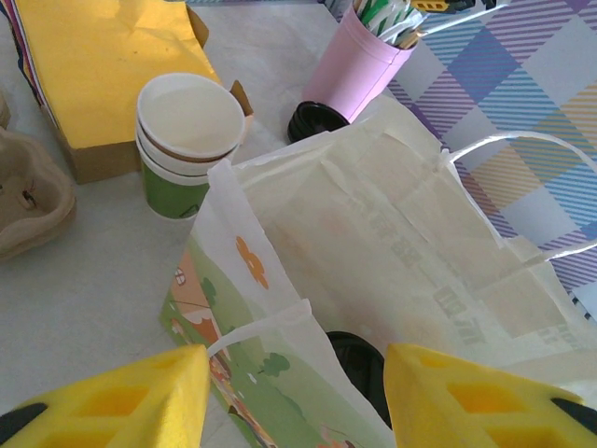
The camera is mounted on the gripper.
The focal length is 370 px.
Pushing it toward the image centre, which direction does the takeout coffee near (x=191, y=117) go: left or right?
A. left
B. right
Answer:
B.
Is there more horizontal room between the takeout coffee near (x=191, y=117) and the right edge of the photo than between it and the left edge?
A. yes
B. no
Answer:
A.
